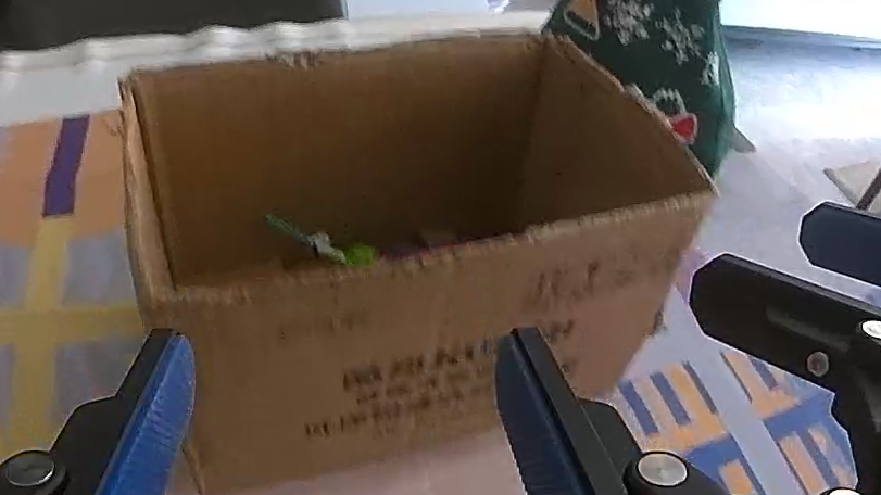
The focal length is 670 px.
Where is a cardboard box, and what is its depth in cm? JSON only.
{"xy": [505, 141], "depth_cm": 39.1}
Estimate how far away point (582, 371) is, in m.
0.305
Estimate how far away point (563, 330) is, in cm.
27.0
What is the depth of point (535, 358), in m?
0.102
